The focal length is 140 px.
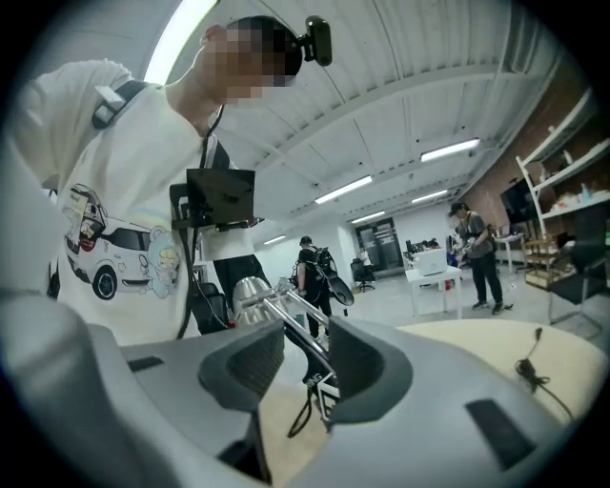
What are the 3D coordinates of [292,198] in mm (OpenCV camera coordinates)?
(-356, -1181, 3461)

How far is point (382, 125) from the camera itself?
5.118 feet

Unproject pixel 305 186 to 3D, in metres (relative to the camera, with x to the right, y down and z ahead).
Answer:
(-0.022, -1.312, 3.009)

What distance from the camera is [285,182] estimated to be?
2.73m

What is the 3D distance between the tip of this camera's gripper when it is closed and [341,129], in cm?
232.1

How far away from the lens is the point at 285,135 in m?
1.66

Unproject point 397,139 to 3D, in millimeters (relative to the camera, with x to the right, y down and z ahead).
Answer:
(1520, -1776, 1830)

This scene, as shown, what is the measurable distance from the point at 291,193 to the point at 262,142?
166.7cm

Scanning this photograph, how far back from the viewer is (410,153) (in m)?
2.16

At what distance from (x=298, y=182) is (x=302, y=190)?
1.110ft

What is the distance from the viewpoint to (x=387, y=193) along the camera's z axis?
396.0cm

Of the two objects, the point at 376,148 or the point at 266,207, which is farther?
the point at 266,207

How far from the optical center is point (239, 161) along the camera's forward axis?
1.94 m

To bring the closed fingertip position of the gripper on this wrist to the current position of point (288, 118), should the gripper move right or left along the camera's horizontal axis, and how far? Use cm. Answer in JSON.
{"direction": "left", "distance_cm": 21.3}

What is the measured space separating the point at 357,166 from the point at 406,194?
2.67 meters

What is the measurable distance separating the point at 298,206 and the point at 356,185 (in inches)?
75.06

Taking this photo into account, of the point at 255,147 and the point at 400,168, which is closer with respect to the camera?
the point at 255,147

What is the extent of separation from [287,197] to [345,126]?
6.836 feet

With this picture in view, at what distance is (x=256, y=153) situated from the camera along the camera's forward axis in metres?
1.88

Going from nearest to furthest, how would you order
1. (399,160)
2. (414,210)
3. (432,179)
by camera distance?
(399,160) < (432,179) < (414,210)

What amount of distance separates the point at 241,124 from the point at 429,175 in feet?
14.46

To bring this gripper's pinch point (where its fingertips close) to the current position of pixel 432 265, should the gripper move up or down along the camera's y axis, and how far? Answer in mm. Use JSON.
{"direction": "down", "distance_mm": 157}

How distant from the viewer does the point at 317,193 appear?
3.40 m

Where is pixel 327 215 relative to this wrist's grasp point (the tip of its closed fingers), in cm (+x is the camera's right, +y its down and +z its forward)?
(67.8, -102.9, 442.9)

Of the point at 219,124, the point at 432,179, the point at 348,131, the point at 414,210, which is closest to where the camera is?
the point at 219,124

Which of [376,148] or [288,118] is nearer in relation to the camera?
[288,118]

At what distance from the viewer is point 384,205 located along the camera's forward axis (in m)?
4.43
